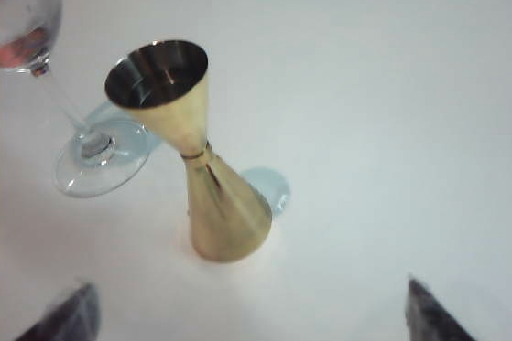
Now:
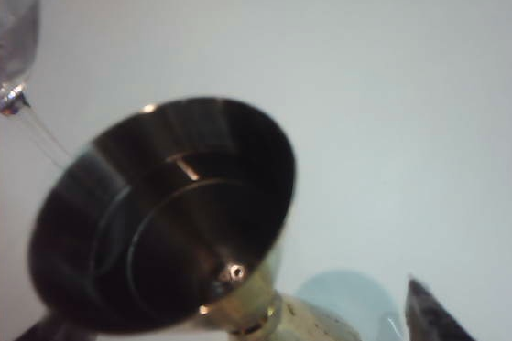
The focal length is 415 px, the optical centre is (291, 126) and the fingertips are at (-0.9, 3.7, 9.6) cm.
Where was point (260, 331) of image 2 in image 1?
[200, 160]
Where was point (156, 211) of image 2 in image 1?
[153, 89]
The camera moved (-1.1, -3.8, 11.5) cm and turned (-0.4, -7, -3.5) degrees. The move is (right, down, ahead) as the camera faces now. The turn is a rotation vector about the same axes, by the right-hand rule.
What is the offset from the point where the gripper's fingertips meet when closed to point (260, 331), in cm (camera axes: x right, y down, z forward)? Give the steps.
In image 1: (200, 160)
Lens distortion: small
Corrected for the turn = (200, 160) rotated by (0.4, 7, 3.5) degrees = (250, 152)
Disparity in y = 152 − 331 = -179 px
Pixels from centre = 152 − 126 = 26 px
Depth = (focal length × move down − pixels from centre × move ahead) / disparity = (415 × (-3.8) − 26 × 11.5) / (-179) = (-1577 − 299) / (-179) = -1876 / (-179) = 10.5 cm
Right of the camera = (x − centre x) × depth / focal length = (260 − 291) × 10.5 / 415 = -0.8 cm
Down from the camera = (y − centre y) × depth / focal length = (331 − 126) × 10.5 / 415 = 5.2 cm
Offset = (right, down, depth) − fingertips = (-0.8, 5.2, 10.5) − (-0.9, 3.7, 9.6) = (0.1, 1.5, 0.9) cm
Would the fingertips close on that exact spot? maybe
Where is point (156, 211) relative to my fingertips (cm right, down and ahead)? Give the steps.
In image 1: (153, 89)
Lens distortion: small
Corrected for the turn = (153, 89) rotated by (0.4, 7, 3.5) degrees = (210, 81)
Disparity in y = 81 − 211 = -130 px
Pixels from centre = 81 − 126 = -45 px
Depth = (focal length × move down − pixels from centre × move ahead) / disparity = (415 × (-3.8) − (-45) × 11.5) / (-130) = (-1577 − (-517.5)) / (-130) = -1059.5 / (-130) = 8.2 cm
Right of the camera = (x − centre x) × depth / focal length = (156 − 291) × 8.2 / 415 = -2.7 cm
Down from the camera = (y − centre y) × depth / focal length = (211 − 126) × 8.2 / 415 = 1.7 cm
Offset = (right, down, depth) − fingertips = (-2.7, 1.7, 8.2) − (-0.9, 3.7, 9.6) = (-1.8, -2.0, -1.4) cm
Would the fingertips close on that exact spot? no
